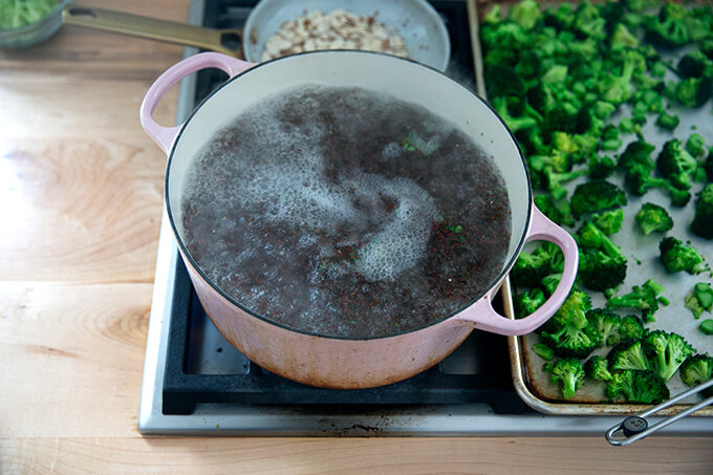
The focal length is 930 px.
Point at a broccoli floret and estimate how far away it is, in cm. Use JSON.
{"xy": [599, 259], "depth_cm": 80.9}
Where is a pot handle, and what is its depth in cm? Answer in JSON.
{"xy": [553, 303], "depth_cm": 64.2}
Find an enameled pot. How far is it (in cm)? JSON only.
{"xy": [342, 350], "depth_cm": 64.6}
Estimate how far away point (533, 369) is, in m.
0.768
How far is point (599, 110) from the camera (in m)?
0.923
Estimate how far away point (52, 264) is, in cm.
84.5
